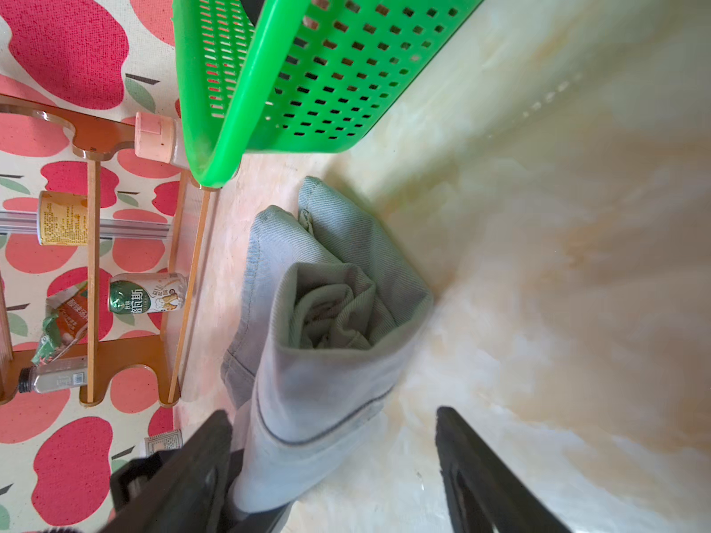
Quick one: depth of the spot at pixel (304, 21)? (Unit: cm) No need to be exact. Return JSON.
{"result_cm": 11}

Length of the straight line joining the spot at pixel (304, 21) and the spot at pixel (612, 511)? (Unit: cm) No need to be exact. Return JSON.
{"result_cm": 19}

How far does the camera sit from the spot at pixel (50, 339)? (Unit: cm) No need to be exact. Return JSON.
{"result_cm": 42}

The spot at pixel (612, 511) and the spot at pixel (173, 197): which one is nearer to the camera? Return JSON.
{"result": "spot at pixel (612, 511)"}

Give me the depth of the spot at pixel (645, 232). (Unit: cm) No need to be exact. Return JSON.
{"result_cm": 10}

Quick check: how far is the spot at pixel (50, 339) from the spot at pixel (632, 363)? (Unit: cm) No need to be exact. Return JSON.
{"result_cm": 65}

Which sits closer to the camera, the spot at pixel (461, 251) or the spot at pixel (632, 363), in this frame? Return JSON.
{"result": "spot at pixel (632, 363)"}

